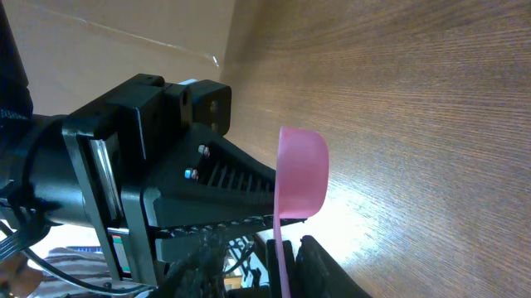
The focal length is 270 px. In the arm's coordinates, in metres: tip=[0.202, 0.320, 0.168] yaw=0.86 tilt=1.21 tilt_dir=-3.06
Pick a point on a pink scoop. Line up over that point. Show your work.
Pink scoop: pixel (303, 164)
Spot straight below the gripper: (505, 239)
Error right in the picture ≈ -0.007 m
Error up in the picture ≈ 0.034 m
Picture right, in the arm's axes = (cos(yaw), sin(yaw)) = (cos(0.86), sin(0.86)) = (0.652, 0.758)
Picture up, in the arm's axes = (-sin(yaw), cos(yaw)) = (-0.758, 0.652)
Move = error right × picture right + error up × picture up = -0.007 × (0.652, 0.758) + 0.034 × (-0.758, 0.652) = (-0.030, 0.017) m
Goal = tip + move = (0.202, 0.320) + (-0.030, 0.017) = (0.172, 0.337) m
Length of the move = √((-0.030)² + 0.017²) = 0.034 m
Lined up before the move (within 0.02 m)? 0.034 ≥ 0.02, so no
